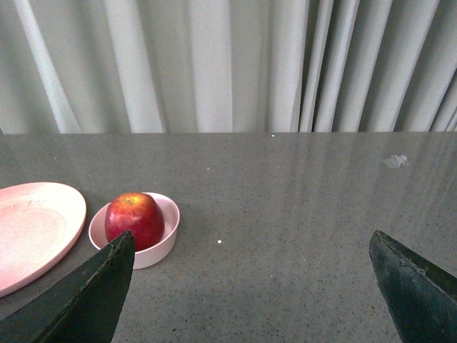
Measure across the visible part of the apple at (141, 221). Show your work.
Real size ≈ 7.4 cm
Edges: (105, 221), (163, 221)
Apparent size = 163 − 105 = 58 px
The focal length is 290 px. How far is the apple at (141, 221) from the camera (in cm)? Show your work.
Distance from the camera = focal length × real size / apparent size = 290 × 7.4 / 58 = 37.0 cm
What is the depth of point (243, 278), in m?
0.36
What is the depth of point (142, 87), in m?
0.68
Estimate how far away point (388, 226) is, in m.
0.44
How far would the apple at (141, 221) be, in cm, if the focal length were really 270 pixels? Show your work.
Distance from the camera = focal length × real size / apparent size = 270 × 7.4 / 58 = 34.4 cm
